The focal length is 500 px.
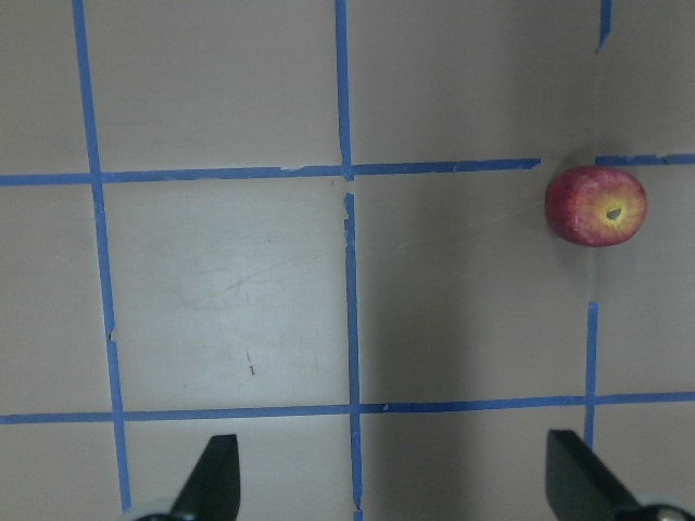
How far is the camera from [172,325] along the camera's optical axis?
49.9cm

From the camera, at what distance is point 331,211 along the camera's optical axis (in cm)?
48.5

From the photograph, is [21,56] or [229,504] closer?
[229,504]

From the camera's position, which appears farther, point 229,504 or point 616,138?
point 616,138

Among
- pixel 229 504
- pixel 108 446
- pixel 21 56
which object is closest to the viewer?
pixel 229 504

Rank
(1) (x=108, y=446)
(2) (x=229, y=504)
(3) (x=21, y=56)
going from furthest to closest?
(1) (x=108, y=446) → (3) (x=21, y=56) → (2) (x=229, y=504)

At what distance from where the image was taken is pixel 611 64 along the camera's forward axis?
46.9 cm

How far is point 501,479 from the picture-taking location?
52.4 cm

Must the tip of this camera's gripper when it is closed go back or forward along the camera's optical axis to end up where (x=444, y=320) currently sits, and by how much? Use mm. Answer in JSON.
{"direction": "forward", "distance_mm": 341}

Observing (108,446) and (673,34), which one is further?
(108,446)

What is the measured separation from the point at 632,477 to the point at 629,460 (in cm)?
1.9

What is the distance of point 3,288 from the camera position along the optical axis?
49.3 centimetres

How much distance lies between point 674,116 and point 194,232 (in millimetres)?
472

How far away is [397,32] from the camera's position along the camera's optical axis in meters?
0.46

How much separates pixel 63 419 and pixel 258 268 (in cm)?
25.5

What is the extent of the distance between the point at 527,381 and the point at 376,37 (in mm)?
366

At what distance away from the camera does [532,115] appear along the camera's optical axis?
47.5 cm

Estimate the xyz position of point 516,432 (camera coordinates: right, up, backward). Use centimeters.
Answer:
(17.0, -17.5, -51.7)

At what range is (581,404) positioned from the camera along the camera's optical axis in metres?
0.51

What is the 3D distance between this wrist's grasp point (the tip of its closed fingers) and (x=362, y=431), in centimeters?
37.3

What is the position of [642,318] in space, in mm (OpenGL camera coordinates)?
(291, -56, -502)

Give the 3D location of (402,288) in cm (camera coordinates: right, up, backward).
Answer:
(5.1, -2.5, -49.6)

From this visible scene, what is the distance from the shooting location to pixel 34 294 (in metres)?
0.49

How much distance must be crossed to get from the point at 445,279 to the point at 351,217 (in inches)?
4.37

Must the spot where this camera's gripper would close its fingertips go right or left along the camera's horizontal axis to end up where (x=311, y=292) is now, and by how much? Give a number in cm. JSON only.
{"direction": "left", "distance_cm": 5.1}

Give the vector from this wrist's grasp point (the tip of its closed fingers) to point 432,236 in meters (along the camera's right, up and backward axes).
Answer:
(0.068, 0.083, -0.329)

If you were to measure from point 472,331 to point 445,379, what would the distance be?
0.183 feet
